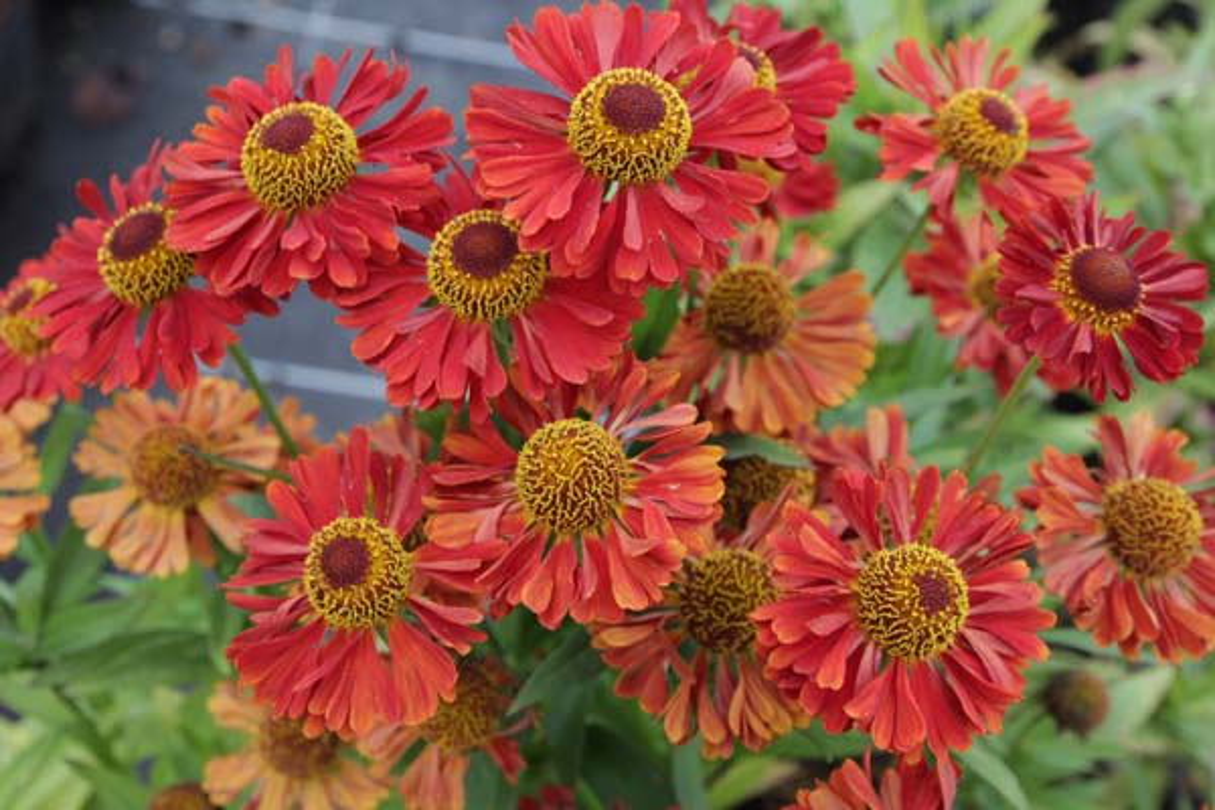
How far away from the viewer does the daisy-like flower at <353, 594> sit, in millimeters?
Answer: Approximately 296 millimeters
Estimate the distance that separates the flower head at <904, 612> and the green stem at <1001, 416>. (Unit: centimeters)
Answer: Approximately 5.0 centimeters
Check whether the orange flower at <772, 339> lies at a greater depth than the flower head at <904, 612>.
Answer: Yep
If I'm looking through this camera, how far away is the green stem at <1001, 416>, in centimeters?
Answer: Approximately 32.4 centimeters
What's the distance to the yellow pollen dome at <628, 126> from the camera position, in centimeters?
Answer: Approximately 29.8 centimeters
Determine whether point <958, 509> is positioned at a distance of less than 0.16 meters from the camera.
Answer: Nope
